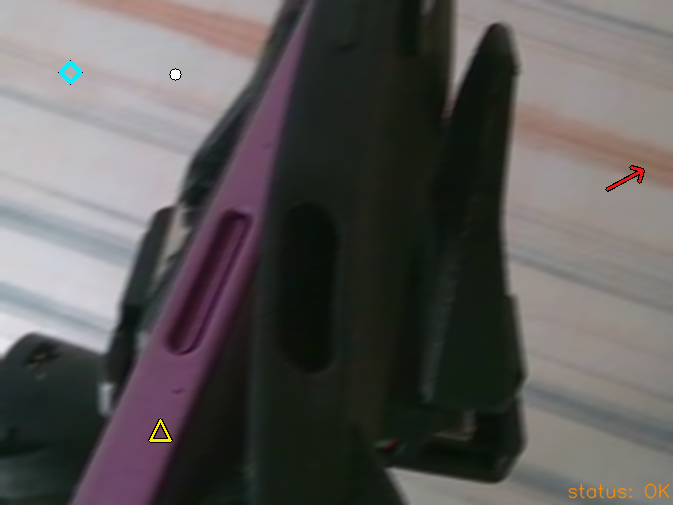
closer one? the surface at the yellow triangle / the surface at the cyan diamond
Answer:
The surface at the yellow triangle
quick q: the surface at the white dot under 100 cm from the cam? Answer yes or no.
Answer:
Yes
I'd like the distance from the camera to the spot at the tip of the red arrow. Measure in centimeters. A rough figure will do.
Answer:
74 cm
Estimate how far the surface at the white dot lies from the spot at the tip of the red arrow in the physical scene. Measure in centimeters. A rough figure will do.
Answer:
43 cm
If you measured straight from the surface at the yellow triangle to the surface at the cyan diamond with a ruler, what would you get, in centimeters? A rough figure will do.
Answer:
73 cm
